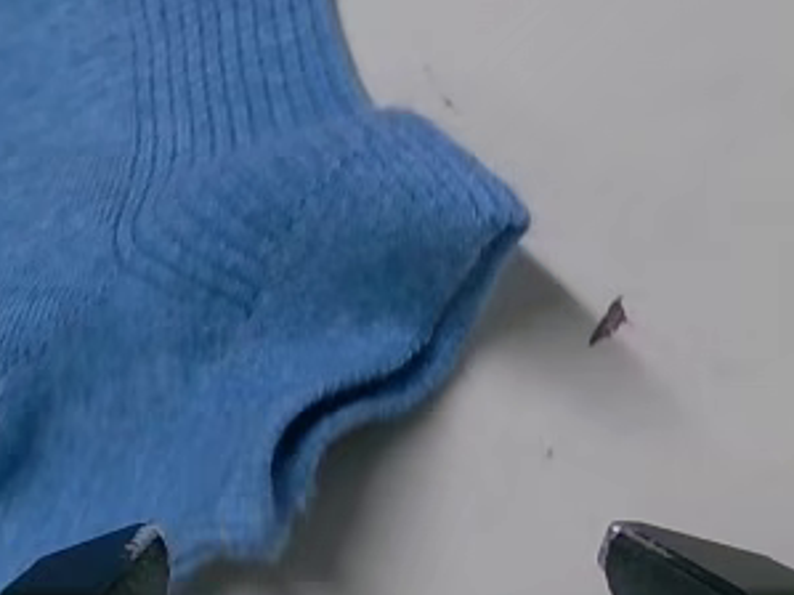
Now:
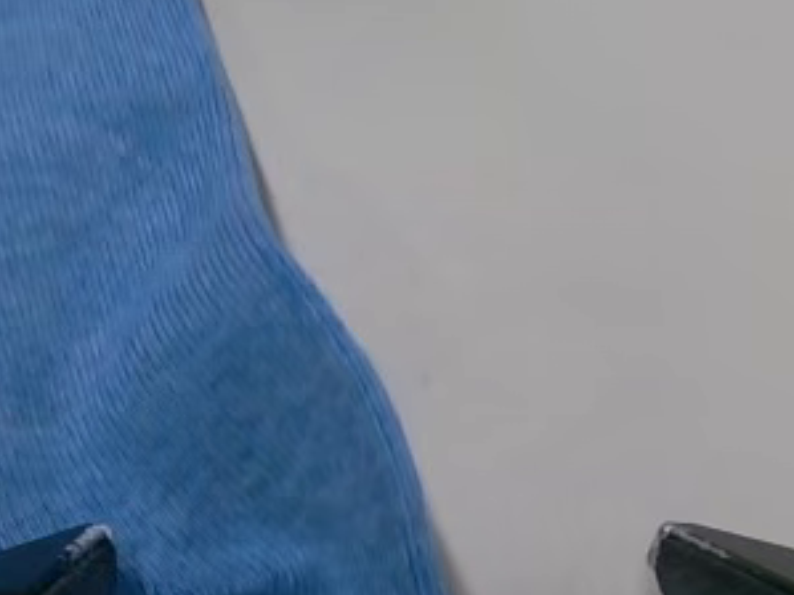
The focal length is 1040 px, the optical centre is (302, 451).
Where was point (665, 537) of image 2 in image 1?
on the gripper
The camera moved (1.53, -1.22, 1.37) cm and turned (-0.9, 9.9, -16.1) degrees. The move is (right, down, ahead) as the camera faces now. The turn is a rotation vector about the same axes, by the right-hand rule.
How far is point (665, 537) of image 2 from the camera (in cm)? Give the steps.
Match in image 1: it moves with the camera, so can't triangulate
Depth ~ 10.4 cm
